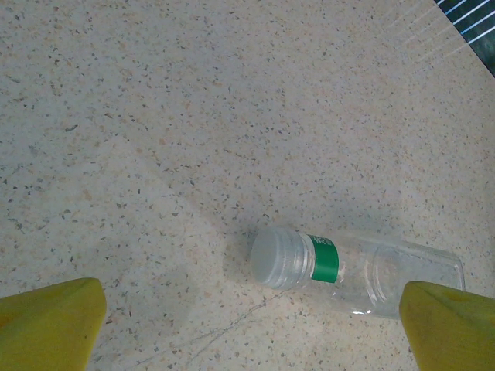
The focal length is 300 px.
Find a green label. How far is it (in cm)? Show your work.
Position in the image: (326, 272)
Opposite edges: (322, 237), (326, 281)
Size in pixels = √((326 - 322)² + (281 - 237)²) = 44 px
Real size ≈ 2.9 cm
Distance = focal length · real size / size in pixels = 300 · 2.9 / 44 = 19.8 cm
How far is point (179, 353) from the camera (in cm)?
19.0
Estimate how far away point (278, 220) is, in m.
0.241
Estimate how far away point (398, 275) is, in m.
0.205
